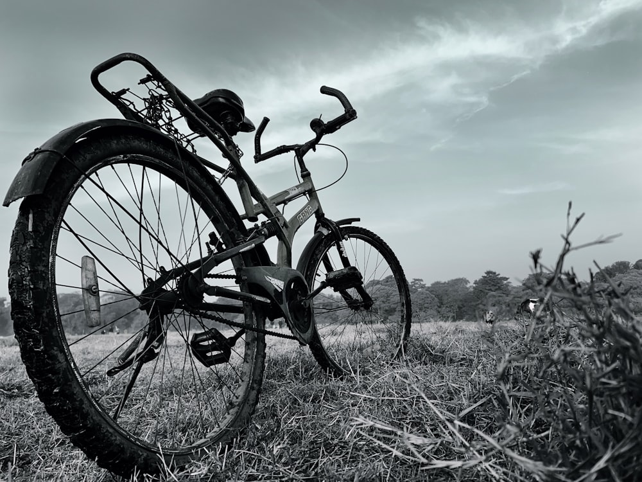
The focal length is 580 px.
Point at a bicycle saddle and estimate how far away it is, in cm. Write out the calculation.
Location: (225, 111)
Edge pixels: (200, 97), (253, 128)
Size in the image = √((253 − 200)² + (128 − 97)²) = 61 px
Actual size ≈ 17.1 cm
Depth = focal length × actual size ÷ size in the image = 580 × 17.1 ÷ 61 = 162.6 cm
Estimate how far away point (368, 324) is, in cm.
212.0
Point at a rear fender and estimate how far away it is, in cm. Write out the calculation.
Location: (59, 148)
Edge pixels: (2, 202), (144, 124)
Size in the image = √((144 − 2)² + (202 − 124)²) = 162 px
Actual size ≈ 30.4 cm
Depth = focal length × actual size ÷ size in the image = 580 × 30.4 ÷ 162 = 108.8 cm
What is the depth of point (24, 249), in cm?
103.7
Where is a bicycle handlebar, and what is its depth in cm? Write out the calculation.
Location: (313, 125)
Edge pixels: (254, 156), (352, 106)
Size in the image = √((352 − 254)² + (156 − 106)²) = 110 px
Actual size ≈ 38.4 cm
Depth = focal length × actual size ÷ size in the image = 580 × 38.4 ÷ 110 = 202.5 cm
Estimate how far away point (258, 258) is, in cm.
156.6
